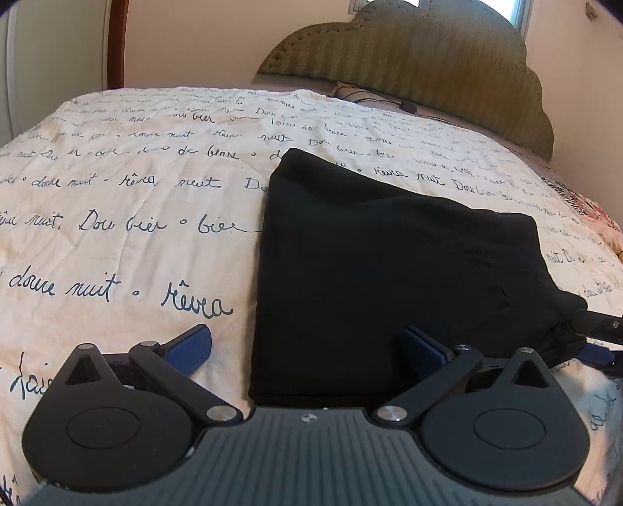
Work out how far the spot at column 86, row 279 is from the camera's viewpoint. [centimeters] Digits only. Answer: 14.8
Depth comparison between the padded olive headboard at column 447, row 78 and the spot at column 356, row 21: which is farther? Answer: padded olive headboard at column 447, row 78
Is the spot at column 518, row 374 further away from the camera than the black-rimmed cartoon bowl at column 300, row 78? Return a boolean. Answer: not visible
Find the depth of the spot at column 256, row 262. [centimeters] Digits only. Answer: 18.5
